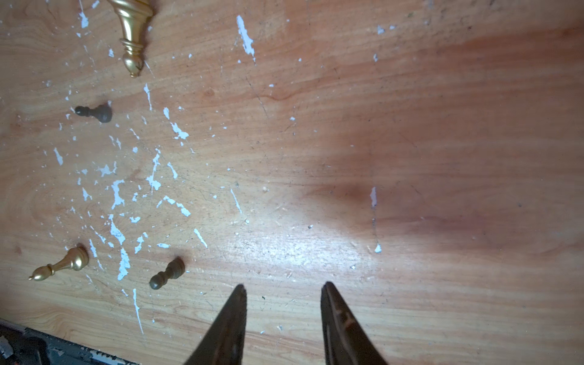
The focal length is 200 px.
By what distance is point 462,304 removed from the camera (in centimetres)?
12.9

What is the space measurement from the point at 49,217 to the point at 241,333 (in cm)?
32.3

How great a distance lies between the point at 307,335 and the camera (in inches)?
6.50

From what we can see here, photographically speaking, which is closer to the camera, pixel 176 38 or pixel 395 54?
pixel 395 54

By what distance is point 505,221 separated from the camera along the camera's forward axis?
11.7 centimetres

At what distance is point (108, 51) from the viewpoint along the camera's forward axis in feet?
0.630

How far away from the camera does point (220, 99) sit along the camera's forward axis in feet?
0.533

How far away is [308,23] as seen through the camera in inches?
5.33

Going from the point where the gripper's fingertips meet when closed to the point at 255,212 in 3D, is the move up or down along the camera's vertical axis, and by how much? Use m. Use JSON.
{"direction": "up", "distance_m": 0.025}

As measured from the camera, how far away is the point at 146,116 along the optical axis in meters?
0.188

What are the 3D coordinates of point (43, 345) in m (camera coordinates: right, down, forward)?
(-0.354, 0.229, 0.300)

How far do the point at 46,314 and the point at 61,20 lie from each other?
1.154 feet

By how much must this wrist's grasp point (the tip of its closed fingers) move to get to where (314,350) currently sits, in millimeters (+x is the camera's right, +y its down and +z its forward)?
(23, 78, 69)

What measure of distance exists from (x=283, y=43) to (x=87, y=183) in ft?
0.820

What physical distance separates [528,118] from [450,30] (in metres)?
0.060

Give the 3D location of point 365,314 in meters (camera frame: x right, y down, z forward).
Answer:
(0.058, 0.093, 0.148)

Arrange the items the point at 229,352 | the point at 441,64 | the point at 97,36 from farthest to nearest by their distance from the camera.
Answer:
1. the point at 97,36
2. the point at 441,64
3. the point at 229,352

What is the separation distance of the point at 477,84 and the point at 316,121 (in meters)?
0.090

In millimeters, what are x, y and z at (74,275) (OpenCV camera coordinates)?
(-260, 113, 253)

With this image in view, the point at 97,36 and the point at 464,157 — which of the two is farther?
the point at 97,36

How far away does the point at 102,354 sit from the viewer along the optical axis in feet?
0.860

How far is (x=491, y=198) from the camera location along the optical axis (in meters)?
0.117

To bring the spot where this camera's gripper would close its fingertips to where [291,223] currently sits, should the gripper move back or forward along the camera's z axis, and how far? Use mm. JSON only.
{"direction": "forward", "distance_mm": 62}

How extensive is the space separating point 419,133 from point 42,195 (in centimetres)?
40.6

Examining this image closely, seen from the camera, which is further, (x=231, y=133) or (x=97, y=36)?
(x=97, y=36)

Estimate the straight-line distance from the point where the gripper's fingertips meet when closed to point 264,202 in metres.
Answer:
0.076

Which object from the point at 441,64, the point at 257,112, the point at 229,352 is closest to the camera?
the point at 229,352
